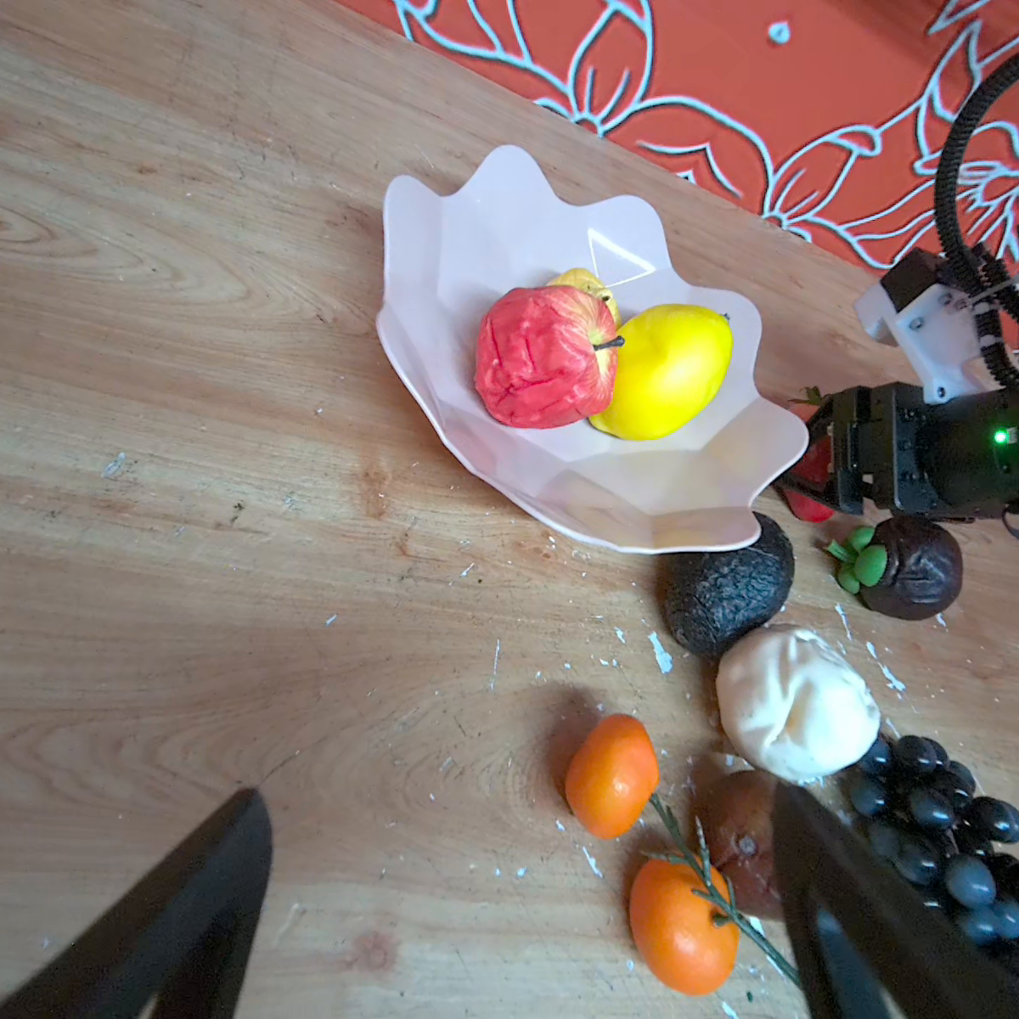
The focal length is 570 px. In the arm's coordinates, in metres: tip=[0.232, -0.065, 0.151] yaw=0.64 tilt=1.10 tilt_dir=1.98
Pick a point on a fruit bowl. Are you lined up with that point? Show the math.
Fruit bowl: pixel (615, 498)
Where the gripper would land, going straight down: (355, 858)
Error right in the picture ≈ 0.111 m
Error up in the picture ≈ 0.156 m
Picture right, in the arm's axes = (cos(yaw), sin(yaw)) = (cos(0.64), sin(0.64)) = (0.802, 0.597)
Picture up, in the arm's axes = (-sin(yaw), cos(yaw)) = (-0.597, 0.802)
Move = error right · picture right + error up · picture up = 0.111 · (0.802, 0.597) + 0.156 · (-0.597, 0.802) = (-0.004, 0.191) m
Target = tip + move = (0.232, -0.065) + (-0.004, 0.191) = (0.228, 0.126) m
Distance to move = √((-0.004)² + 0.191²) = 0.191 m
Lined up (within 0.02 m)? 0.191 ≥ 0.02, so no
